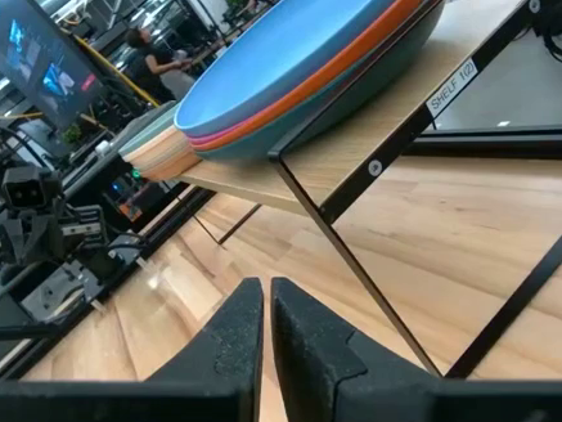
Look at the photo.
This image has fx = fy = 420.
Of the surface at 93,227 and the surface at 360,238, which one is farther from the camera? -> The surface at 93,227 is deeper.
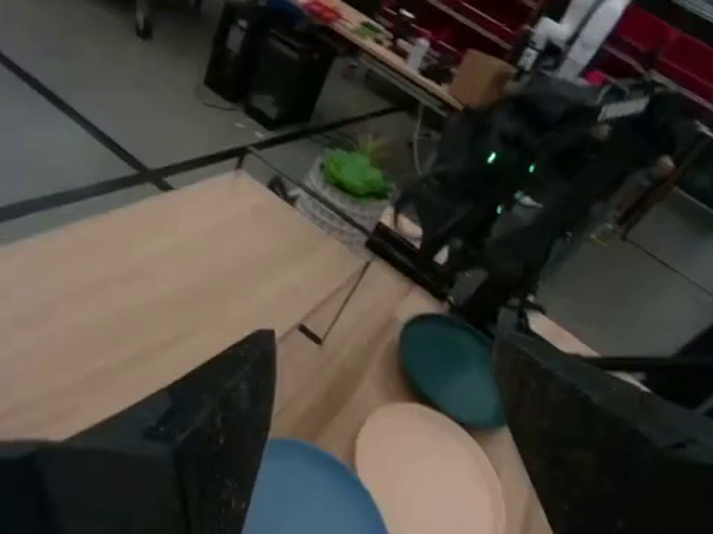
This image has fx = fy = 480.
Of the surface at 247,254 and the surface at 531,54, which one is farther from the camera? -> The surface at 531,54 is deeper.
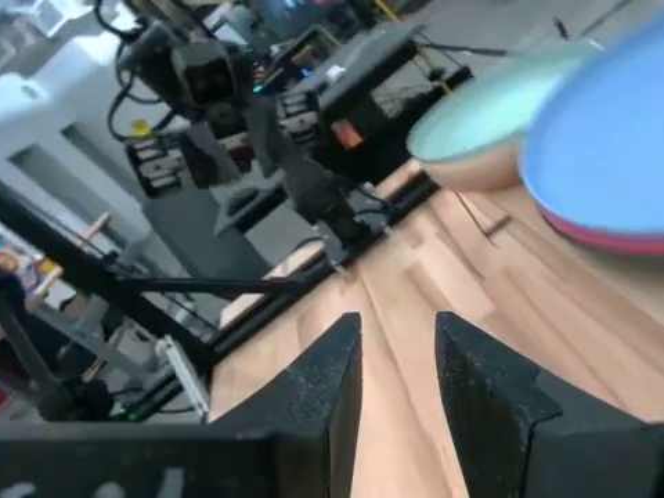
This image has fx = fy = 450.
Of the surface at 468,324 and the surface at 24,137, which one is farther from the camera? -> The surface at 24,137 is deeper.
